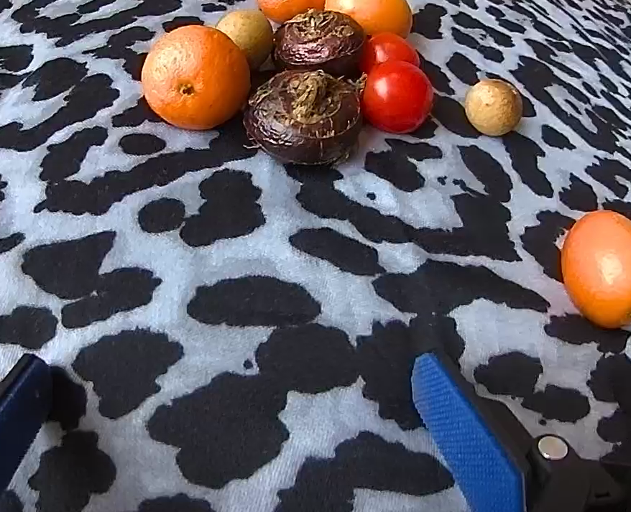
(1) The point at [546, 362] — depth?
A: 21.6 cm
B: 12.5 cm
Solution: B: 12.5 cm
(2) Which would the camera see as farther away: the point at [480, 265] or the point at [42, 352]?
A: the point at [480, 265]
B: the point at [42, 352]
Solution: A: the point at [480, 265]
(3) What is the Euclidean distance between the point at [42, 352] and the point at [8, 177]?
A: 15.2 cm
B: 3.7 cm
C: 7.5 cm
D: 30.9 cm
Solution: C: 7.5 cm
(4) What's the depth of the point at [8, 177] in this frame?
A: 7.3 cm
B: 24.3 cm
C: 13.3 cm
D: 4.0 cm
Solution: C: 13.3 cm
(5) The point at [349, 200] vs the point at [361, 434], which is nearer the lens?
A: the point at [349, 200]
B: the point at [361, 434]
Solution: B: the point at [361, 434]
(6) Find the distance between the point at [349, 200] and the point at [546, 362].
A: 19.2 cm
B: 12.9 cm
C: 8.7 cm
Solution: C: 8.7 cm
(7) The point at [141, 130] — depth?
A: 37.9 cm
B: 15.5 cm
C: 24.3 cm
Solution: B: 15.5 cm
